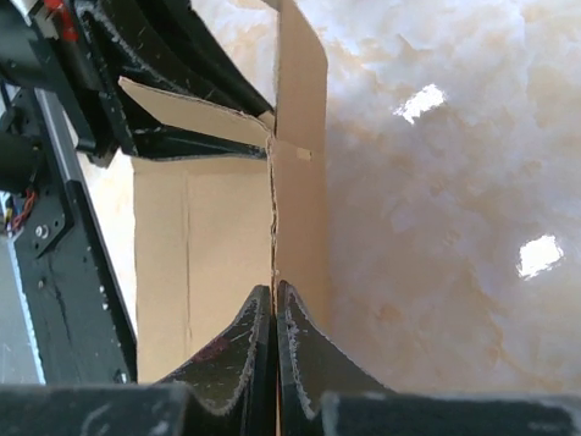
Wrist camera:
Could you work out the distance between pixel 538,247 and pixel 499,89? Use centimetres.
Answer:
8.6
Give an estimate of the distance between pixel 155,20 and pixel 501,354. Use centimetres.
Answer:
23.3
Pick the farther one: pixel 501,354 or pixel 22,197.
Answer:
pixel 22,197
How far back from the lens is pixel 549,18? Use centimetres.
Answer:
24.7
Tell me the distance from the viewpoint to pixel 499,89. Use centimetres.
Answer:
25.7
